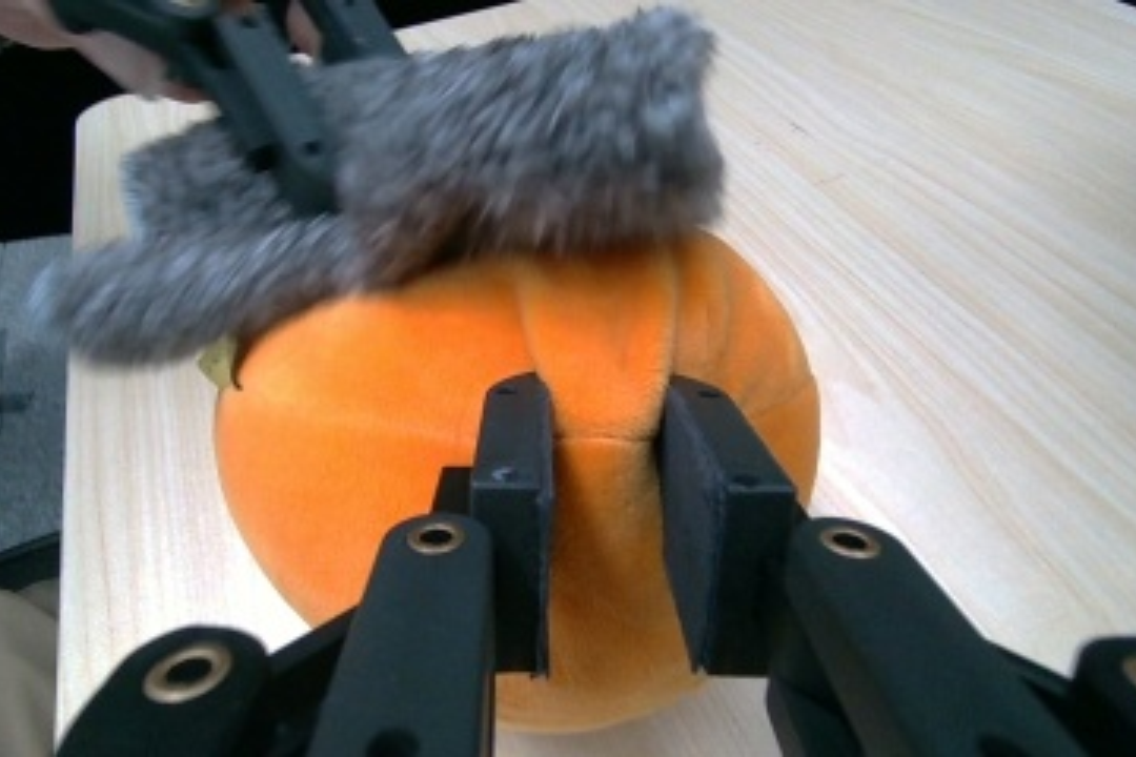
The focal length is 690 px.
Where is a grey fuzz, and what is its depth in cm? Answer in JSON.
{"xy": [522, 146], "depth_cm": 10.6}
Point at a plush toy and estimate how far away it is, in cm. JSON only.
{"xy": [512, 257], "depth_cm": 10.9}
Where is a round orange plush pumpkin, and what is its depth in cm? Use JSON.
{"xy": [348, 417], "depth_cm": 9.8}
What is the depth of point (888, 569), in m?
0.06
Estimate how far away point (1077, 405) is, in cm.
22.2
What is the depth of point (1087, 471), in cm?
20.6
